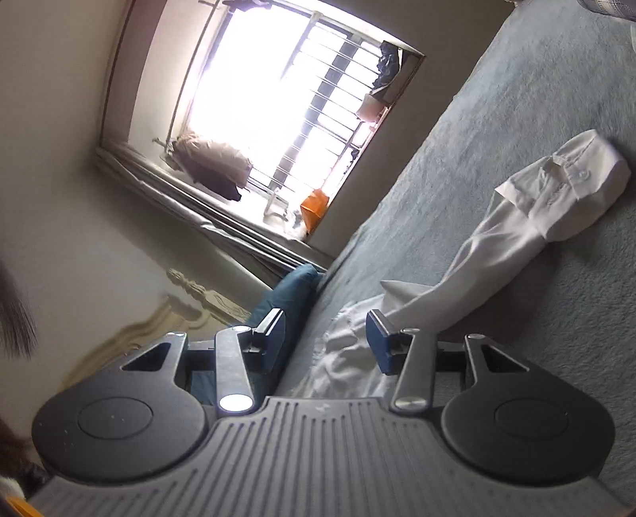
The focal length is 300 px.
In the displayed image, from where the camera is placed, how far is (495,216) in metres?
0.25

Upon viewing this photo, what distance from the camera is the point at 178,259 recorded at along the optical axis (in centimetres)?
180.4

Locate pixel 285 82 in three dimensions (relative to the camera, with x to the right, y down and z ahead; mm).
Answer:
(-333, -1393, 2167)

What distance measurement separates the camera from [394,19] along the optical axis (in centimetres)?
111.8

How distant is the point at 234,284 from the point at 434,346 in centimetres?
190.5

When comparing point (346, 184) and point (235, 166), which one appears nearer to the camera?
point (346, 184)

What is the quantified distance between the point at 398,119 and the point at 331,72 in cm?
101.3

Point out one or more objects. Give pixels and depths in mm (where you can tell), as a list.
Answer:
- sleeve [493,247]
- teal pillow [290,290]: 1125 mm
- carved headboard [175,314]: 1542 mm
- barred window [286,103]

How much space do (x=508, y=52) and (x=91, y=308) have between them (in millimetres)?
2037

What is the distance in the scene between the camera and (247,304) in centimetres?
180.4

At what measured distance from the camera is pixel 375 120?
179.9 cm

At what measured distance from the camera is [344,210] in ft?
5.88

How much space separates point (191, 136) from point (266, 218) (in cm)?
95.3

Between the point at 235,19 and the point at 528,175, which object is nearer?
the point at 528,175

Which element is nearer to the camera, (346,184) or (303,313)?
(303,313)

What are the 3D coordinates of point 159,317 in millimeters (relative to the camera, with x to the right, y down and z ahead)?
(-949, 379, 1478)

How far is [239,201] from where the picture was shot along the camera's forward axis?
226.6cm

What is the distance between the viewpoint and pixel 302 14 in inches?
70.69
